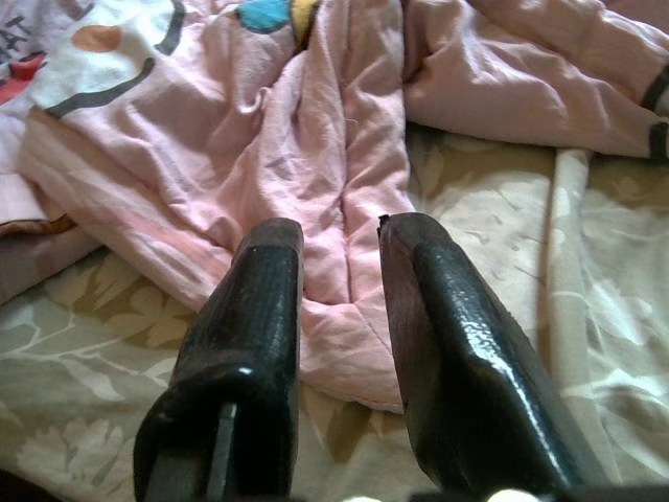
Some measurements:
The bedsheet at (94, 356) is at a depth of 25.0 centimeters.
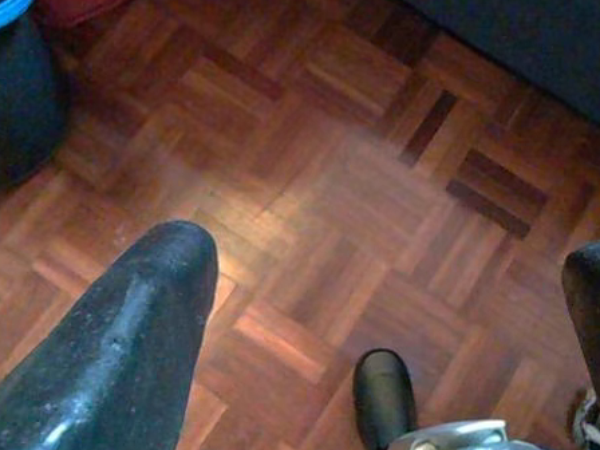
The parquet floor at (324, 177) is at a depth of 70.9 centimeters.
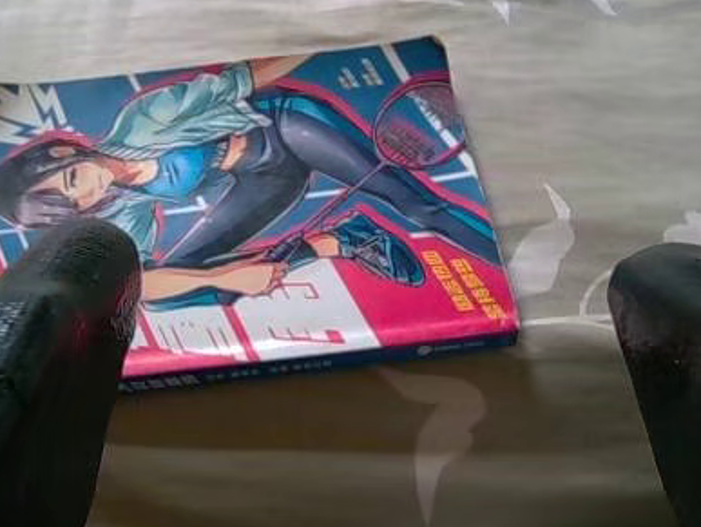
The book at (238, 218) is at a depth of 28.9 centimeters.
